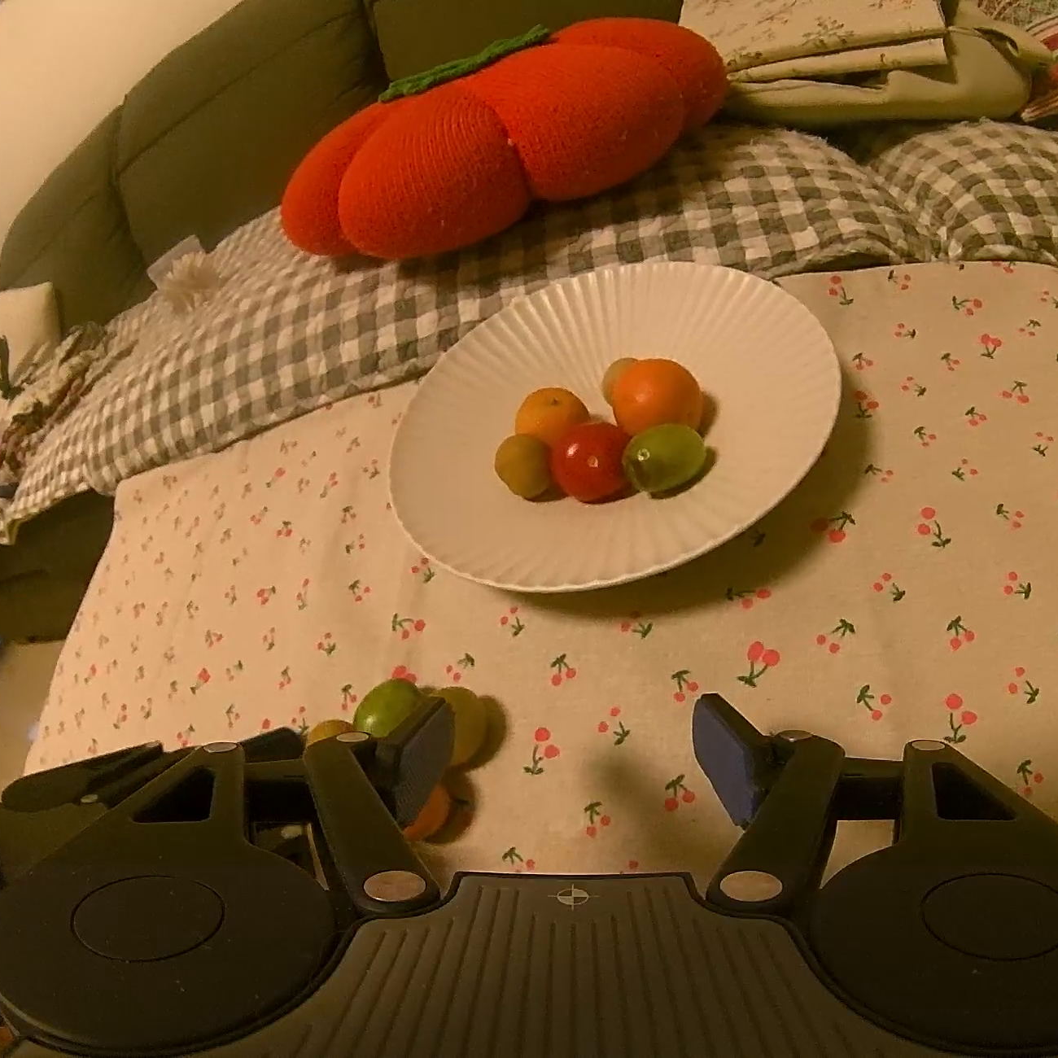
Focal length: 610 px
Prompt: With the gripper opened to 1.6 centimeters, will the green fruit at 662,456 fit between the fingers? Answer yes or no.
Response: no

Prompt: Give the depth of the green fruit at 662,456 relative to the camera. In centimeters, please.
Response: about 23.6 centimeters

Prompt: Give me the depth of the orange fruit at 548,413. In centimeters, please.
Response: about 27.7 centimeters

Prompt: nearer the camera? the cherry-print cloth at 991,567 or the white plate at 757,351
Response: the cherry-print cloth

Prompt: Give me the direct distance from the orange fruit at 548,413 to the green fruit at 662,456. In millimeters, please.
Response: about 68 millimeters

